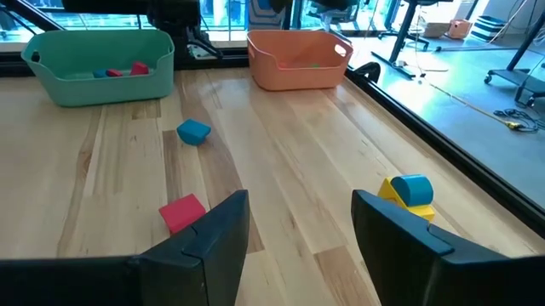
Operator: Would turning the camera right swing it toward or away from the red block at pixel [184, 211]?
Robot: Away from
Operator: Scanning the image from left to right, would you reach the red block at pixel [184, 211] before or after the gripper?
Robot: Before
